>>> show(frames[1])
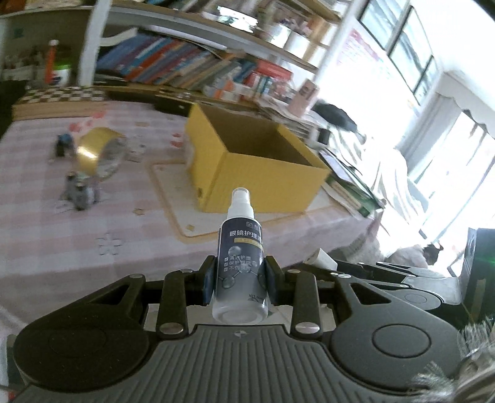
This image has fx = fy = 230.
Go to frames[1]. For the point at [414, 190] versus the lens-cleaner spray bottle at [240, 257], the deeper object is the point at [414, 190].
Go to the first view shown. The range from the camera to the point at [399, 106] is 2058 mm.
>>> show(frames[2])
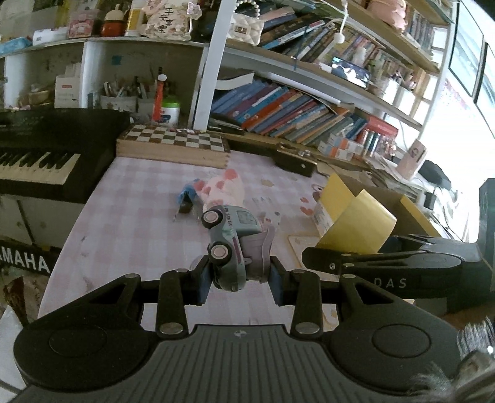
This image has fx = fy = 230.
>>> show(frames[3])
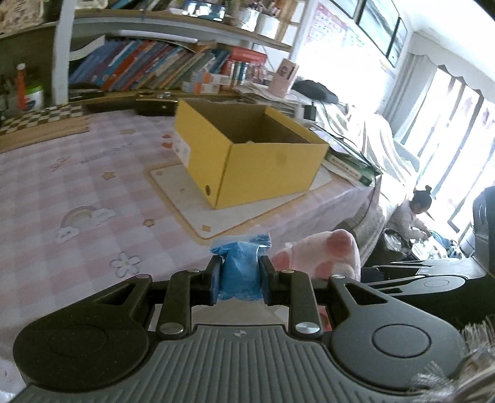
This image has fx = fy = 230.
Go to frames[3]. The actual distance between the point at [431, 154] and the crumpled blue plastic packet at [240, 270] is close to 4278 mm.
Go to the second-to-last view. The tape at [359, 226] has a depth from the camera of 162 mm.
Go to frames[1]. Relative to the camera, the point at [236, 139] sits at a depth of 556 mm.
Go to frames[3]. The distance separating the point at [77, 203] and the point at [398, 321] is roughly 389 mm.
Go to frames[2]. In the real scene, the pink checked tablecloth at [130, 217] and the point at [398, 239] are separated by 382 mm, point to point.
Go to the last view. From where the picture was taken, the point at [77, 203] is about 297 mm away.
